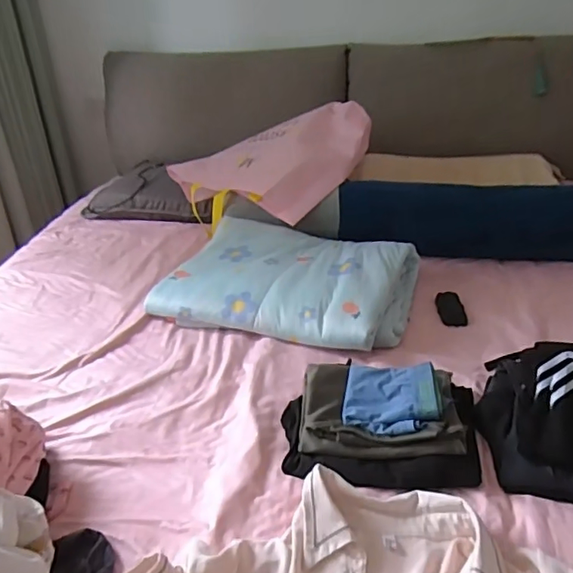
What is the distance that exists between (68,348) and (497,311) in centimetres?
90.1

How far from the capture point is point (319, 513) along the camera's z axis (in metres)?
0.657

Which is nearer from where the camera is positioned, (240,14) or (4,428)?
(4,428)

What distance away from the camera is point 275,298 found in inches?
42.08

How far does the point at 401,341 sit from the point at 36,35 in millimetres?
1775

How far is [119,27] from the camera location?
2.058 meters

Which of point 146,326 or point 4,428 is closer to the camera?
point 4,428

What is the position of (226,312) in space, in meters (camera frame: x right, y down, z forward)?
(-0.122, 0.053, 1.074)

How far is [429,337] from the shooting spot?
1.056 metres

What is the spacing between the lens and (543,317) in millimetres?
1098

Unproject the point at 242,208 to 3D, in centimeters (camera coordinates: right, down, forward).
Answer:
(-11.2, -19.8, 134.2)

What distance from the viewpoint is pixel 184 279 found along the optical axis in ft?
3.854

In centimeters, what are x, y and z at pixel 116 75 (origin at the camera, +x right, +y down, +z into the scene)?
(-59.5, -73.5, 185.2)

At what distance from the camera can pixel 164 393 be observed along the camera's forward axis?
0.925 metres

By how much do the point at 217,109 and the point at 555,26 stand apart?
4.058 feet

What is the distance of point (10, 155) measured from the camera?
183.7 cm

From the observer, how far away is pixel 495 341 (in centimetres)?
102.4

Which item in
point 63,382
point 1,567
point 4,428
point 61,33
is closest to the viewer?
point 1,567

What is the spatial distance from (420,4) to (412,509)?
1.968 m

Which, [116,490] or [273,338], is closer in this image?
[116,490]

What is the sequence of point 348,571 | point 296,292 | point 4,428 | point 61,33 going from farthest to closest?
point 61,33 > point 296,292 > point 4,428 > point 348,571

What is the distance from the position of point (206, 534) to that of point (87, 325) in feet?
2.163

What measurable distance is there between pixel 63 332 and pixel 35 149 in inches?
43.92
